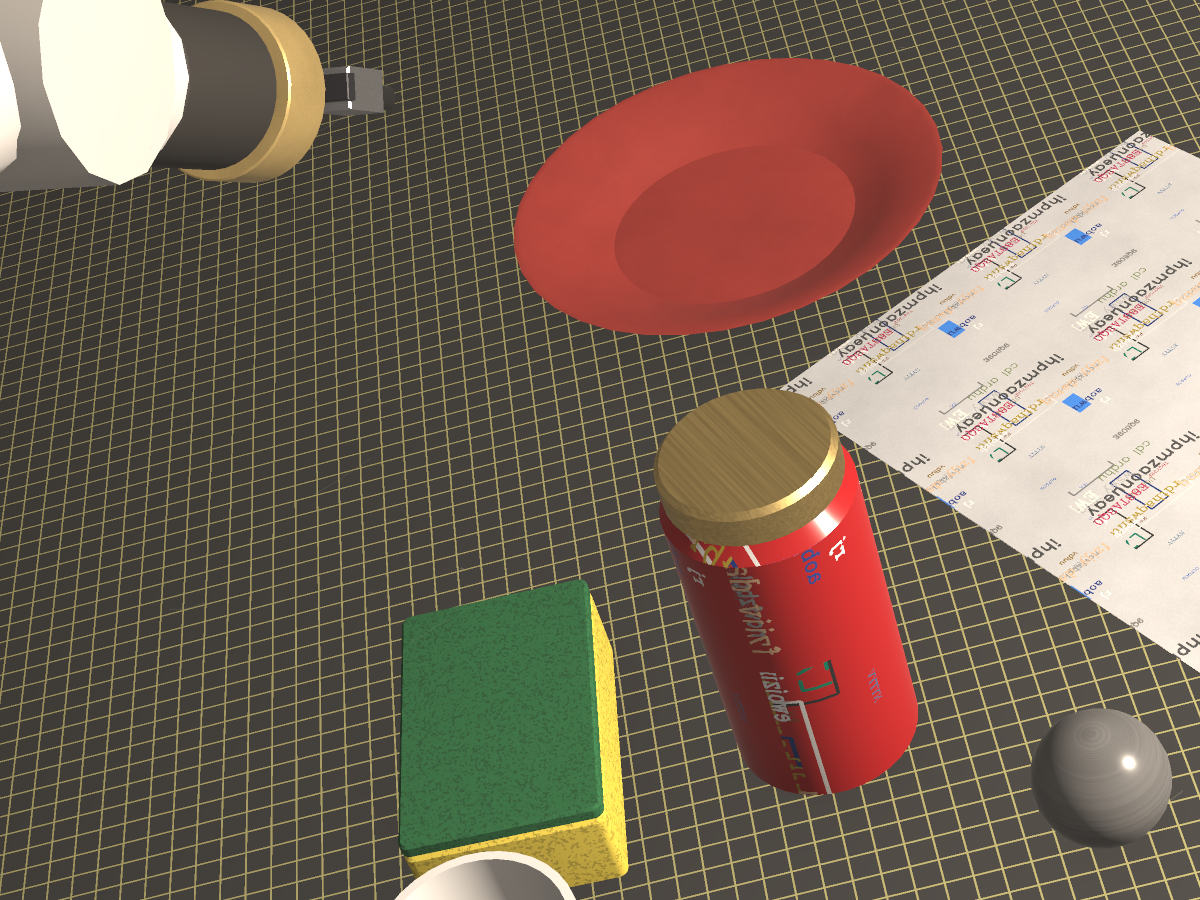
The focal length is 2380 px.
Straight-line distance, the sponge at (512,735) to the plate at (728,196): 34.4 centimeters.
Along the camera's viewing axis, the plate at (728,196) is 108.1 centimeters out.
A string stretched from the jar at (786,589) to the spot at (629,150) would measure 41.1 centimeters.
